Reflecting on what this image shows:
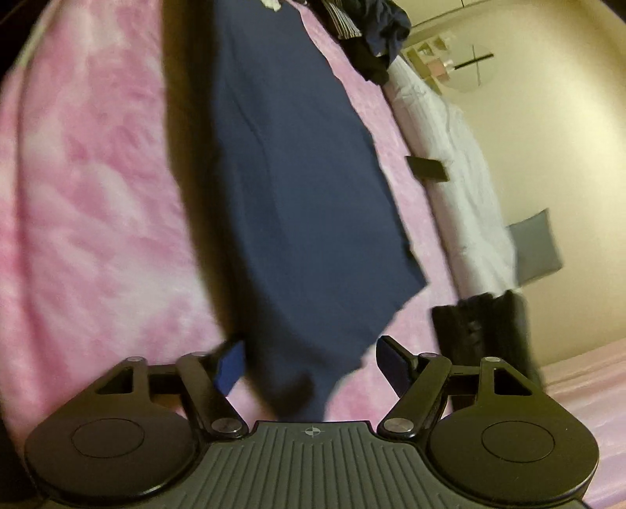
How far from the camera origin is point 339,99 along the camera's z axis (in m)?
0.443

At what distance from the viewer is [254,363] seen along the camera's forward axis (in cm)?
14.6

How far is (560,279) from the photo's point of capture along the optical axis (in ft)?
4.847

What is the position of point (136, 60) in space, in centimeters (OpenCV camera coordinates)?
(-11.7, -13.8, 12.7)

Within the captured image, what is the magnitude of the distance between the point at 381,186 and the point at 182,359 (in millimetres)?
443

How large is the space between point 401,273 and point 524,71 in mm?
2301

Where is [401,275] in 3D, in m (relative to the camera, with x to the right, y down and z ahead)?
(0.127, 0.007, 0.421)

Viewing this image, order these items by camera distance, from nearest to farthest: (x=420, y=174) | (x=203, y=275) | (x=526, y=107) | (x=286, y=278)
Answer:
(x=203, y=275), (x=286, y=278), (x=420, y=174), (x=526, y=107)

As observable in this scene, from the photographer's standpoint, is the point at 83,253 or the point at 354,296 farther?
the point at 354,296

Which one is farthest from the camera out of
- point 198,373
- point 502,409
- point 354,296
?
point 354,296

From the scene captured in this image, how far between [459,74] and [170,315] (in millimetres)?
2480

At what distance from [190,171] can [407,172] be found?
0.708m

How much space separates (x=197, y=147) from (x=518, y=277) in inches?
78.89

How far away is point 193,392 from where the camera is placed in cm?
6.9

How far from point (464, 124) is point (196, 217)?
5.913 ft

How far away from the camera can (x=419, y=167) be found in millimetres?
794

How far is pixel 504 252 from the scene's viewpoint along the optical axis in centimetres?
130.5

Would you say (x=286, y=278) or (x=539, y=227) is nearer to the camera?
(x=286, y=278)

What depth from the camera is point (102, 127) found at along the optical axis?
0.107m

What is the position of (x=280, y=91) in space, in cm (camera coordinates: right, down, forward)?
(-3.8, -19.4, 27.3)

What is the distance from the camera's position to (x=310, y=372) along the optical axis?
154 mm

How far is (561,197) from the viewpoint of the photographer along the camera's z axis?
1.420 meters

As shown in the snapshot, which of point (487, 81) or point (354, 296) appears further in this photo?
point (487, 81)
